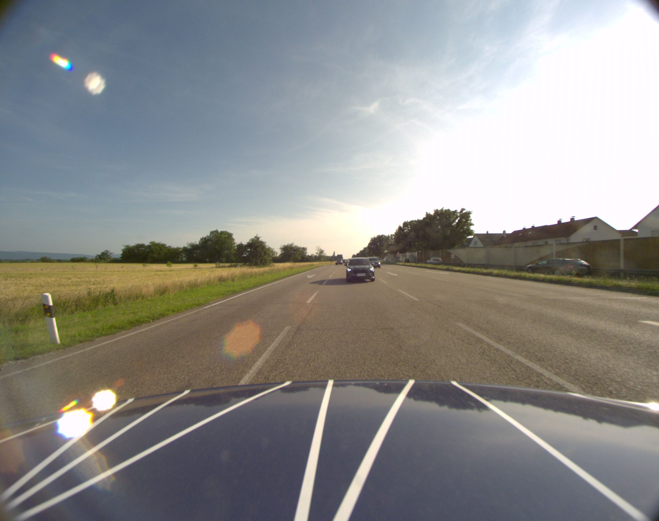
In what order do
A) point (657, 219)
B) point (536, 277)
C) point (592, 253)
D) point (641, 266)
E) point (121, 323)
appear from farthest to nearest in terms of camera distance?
point (657, 219) > point (592, 253) > point (641, 266) > point (536, 277) > point (121, 323)

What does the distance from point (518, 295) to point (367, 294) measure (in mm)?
5542

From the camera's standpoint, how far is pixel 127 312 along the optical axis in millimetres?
8393

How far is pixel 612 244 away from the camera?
1947 centimetres

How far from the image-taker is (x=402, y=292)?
10429 millimetres

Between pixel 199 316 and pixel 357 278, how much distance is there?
39.8 ft

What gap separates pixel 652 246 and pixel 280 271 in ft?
104

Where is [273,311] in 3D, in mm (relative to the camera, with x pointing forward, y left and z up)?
(7959, 1872, -1684)

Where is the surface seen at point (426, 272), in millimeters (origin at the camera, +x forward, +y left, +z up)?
(20881, -8481, -1034)

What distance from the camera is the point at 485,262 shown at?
113ft

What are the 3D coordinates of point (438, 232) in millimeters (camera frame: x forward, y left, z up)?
(59542, -27158, 6916)

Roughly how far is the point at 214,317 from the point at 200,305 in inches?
77.6

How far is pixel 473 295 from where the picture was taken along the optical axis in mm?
8877

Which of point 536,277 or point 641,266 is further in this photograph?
point 641,266

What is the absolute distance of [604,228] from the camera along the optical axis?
45.2 meters

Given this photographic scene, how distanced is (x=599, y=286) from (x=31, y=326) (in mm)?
19897

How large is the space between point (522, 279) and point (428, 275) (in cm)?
556

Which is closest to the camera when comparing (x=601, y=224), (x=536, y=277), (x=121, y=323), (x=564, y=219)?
(x=121, y=323)

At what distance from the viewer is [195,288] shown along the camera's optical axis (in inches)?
537

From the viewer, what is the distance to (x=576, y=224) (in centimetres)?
4628

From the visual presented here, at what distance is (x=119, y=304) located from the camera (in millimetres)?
9697

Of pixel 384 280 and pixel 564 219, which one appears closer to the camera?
pixel 384 280

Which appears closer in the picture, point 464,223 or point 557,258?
point 557,258
